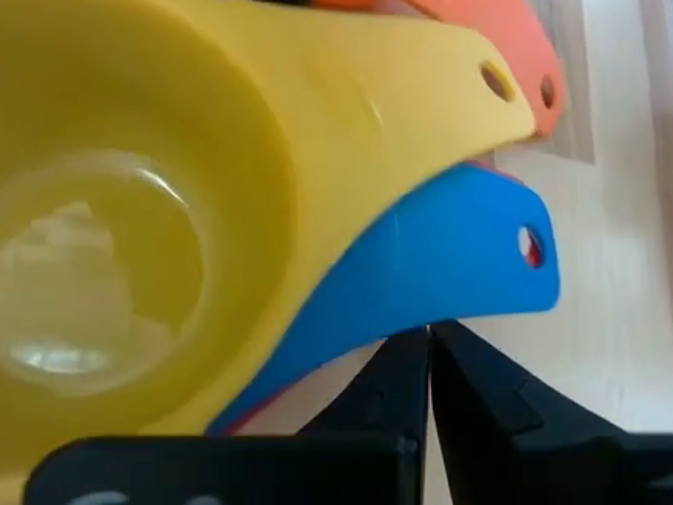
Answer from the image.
Q: Compute the depth of point [433, 185] in camera coordinates. Use millimeters.
A: 95
Q: Along the viewing direction, how far away is point [333, 418] (millimeters)?
A: 63
Q: Distance of point [411, 65] from the lens (millimeters)?
A: 97
Q: Need to know the nearer one: point [356, 424] or point [422, 227].
A: point [356, 424]
Q: Along the viewing direction, how far away is point [219, 105] (millimeters)?
A: 83
Q: Taking depth into account, what's the distance between point [385, 99] and point [356, 424] (millimeters)?
A: 58
Q: What's the z-distance of point [385, 99] from the camera (millimeters)?
A: 90
